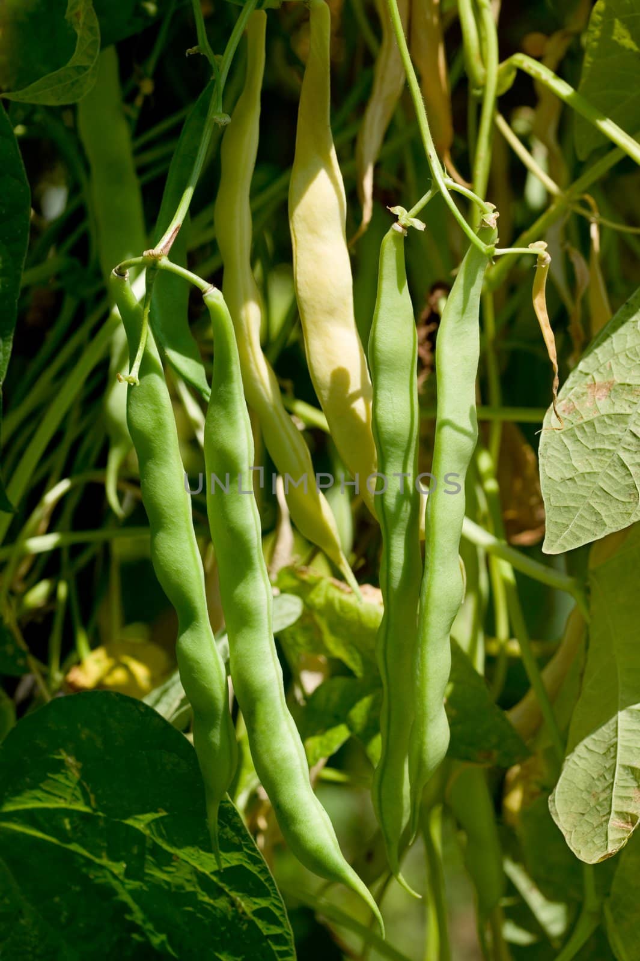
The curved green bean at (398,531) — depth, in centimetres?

About 32.3 cm

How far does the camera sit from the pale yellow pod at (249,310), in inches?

About 13.8 in

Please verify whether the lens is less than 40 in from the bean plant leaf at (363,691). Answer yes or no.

Yes

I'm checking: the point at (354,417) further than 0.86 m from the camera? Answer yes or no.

No

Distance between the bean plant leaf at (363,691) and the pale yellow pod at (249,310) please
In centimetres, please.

About 10.6 cm

